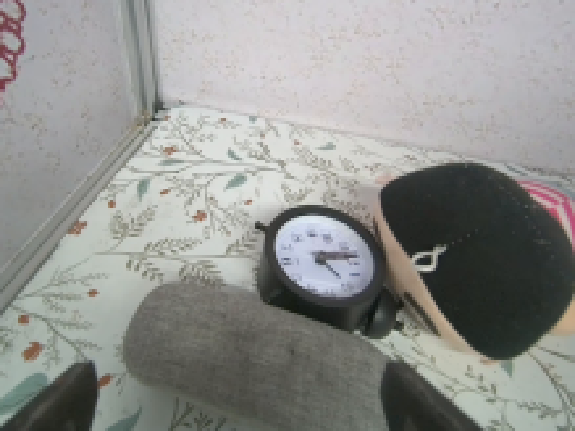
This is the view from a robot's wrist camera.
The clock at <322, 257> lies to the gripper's right.
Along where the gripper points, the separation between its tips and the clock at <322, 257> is 5 in.
